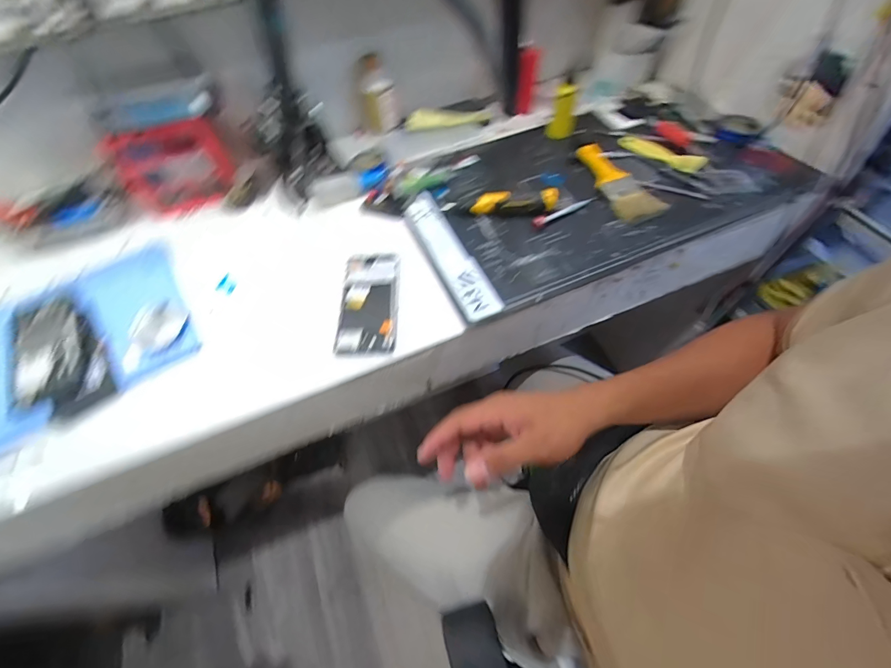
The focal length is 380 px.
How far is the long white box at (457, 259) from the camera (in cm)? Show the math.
Opposite edges: (414, 200), (488, 317)
Physical span across the view ~ 19.1 cm
Apparent span = sqrt((488 - 414)**2 + (317 - 200)**2) = 138 px
Depth = focal length * physical span / apparent span = 380 * 19.1 / 138 = 52.6 cm
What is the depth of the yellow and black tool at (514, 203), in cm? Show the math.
Opposite edges: (469, 207), (558, 200)
Physical span across the view ~ 12.9 cm
Apparent span = sqrt((558 - 469)**2 + (207 - 200)**2) = 89 px
Depth = focal length * physical span / apparent span = 380 * 12.9 / 89 = 55.1 cm
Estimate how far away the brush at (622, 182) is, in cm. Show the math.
Opposite edges: (577, 149), (657, 215)
Physical span across the view ~ 15.5 cm
Apparent span = sqrt((657 - 577)**2 + (215 - 149)**2) = 104 px
Depth = focal length * physical span / apparent span = 380 * 15.5 / 104 = 56.6 cm
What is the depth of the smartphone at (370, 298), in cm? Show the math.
Opposite edges: (369, 255), (363, 355)
Physical span across the view ~ 12.8 cm
Apparent span = sqrt((369 - 363)**2 + (355 - 255)**2) = 100 px
Depth = focal length * physical span / apparent span = 380 * 12.8 / 100 = 48.6 cm
